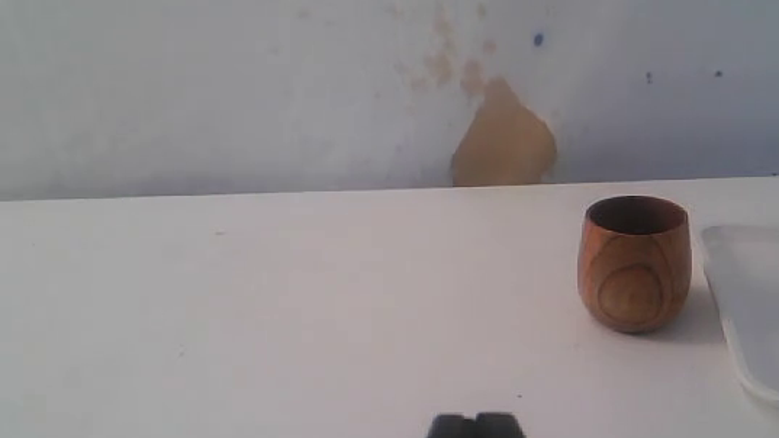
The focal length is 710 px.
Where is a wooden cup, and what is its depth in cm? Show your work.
Pixel: (636, 260)
Edges: (579, 264), (691, 264)
Size in pixels = 691 − 579 = 112 px
Real size ≈ 7.2 cm
Distance from the camera = focal length × real size / size in pixels = 710 × 7.2 / 112 = 45.6 cm
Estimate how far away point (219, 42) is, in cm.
70.1
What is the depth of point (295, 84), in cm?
72.0
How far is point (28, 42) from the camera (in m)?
0.70
